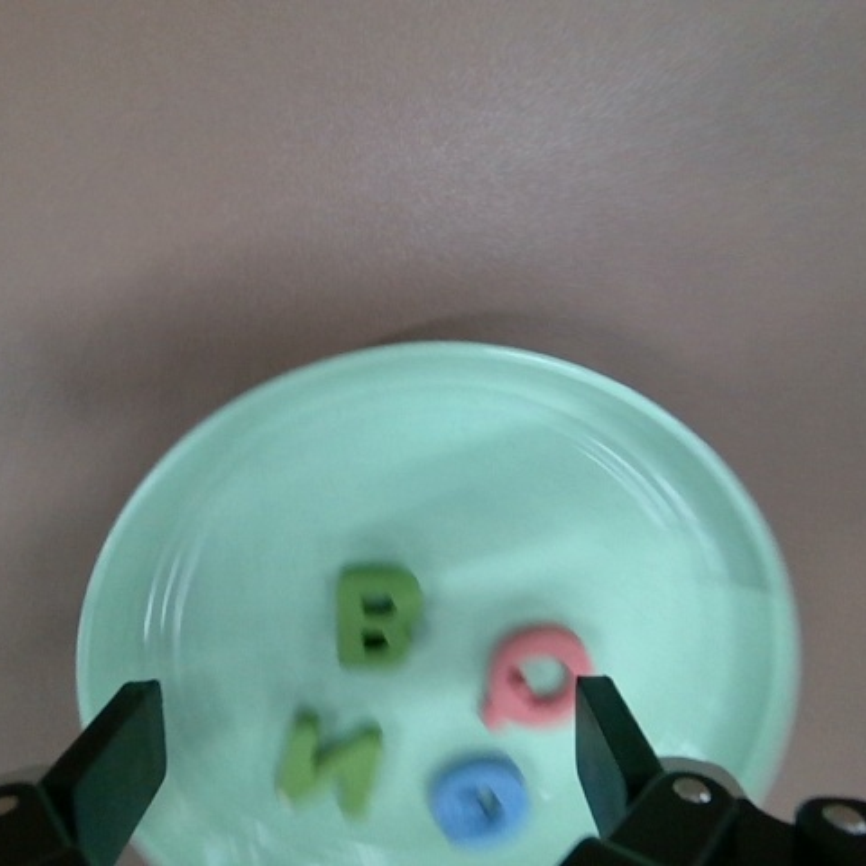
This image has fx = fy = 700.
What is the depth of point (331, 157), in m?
0.183
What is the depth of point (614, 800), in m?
0.118
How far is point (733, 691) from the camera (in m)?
0.206
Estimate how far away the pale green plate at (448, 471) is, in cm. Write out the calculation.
Real size ≈ 18.9 cm
Opposite edges: (83, 604), (794, 604)
Apparent size = 794 − 83 = 711 px
Depth = focal length × real size / apparent size = 700 × 18.9 / 711 = 18.6 cm
